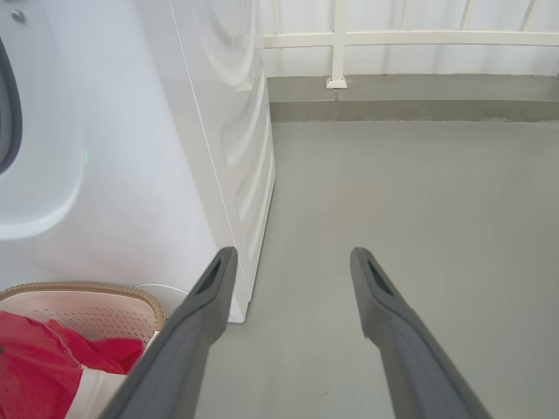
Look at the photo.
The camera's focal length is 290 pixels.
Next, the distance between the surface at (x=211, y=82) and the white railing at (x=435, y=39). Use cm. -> 88.7 centimetres
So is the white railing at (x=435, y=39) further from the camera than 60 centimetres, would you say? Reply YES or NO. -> YES
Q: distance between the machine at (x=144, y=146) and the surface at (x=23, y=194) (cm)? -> 19.5 centimetres
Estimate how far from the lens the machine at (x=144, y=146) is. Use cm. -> 22.9 centimetres
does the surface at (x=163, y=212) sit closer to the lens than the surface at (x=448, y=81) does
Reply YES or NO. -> YES
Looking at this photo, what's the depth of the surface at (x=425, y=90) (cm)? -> 95.0 centimetres
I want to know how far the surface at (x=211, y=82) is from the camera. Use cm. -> 27.4 centimetres
